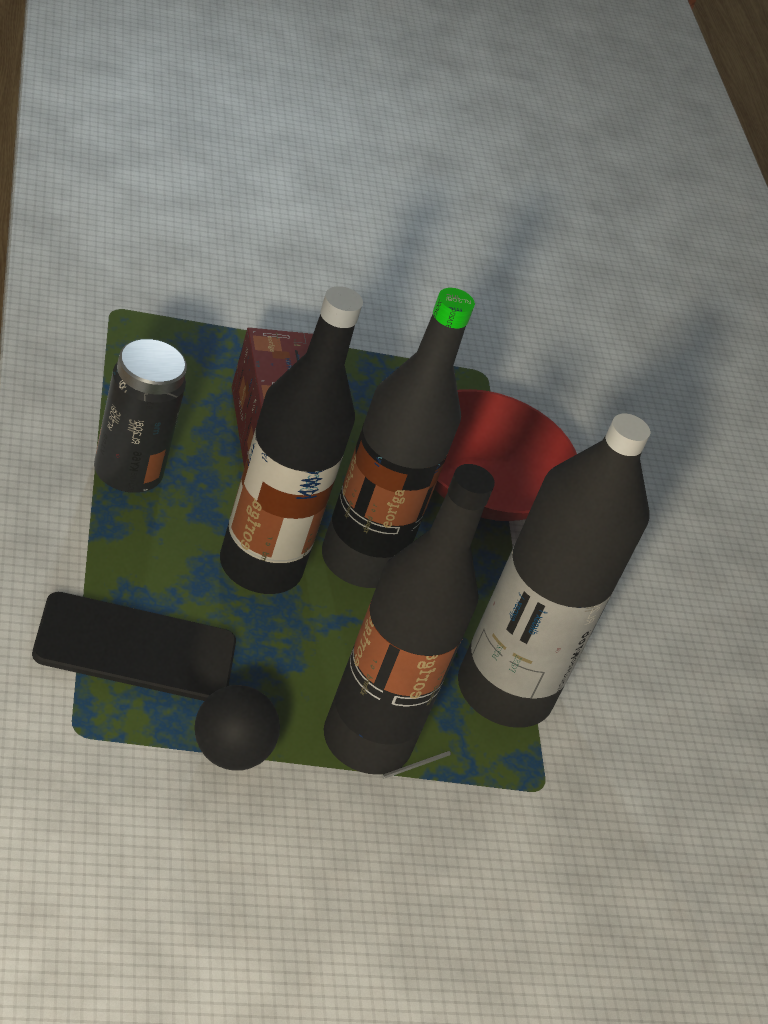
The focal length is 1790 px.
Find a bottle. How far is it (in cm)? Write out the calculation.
Pixel: (558, 579)
Edge pixels: (515, 544), (612, 592)
Size in the image = √((612 − 515)² + (592 − 544)²) = 108 px
Real size ≈ 8.6 cm
Distance from the camera = focal length × real size / size in the image = 1790 × 8.6 / 108 = 142.5 cm
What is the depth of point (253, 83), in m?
2.146
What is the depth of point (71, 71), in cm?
206.2
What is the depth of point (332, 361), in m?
1.410
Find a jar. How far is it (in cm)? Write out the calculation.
Pixel: (140, 415)
Edge pixels: (122, 490), (157, 341)
Size in the image = √((157 − 122)² + (490 − 341)²) = 153 px
Real size ≈ 14.0 cm
Distance from the camera = focal length × real size / size in the image = 1790 × 14.0 / 153 = 163.8 cm
